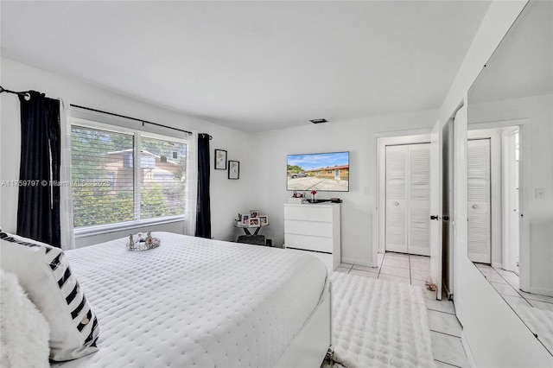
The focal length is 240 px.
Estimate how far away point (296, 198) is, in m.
4.20
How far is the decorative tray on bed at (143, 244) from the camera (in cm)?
207.2
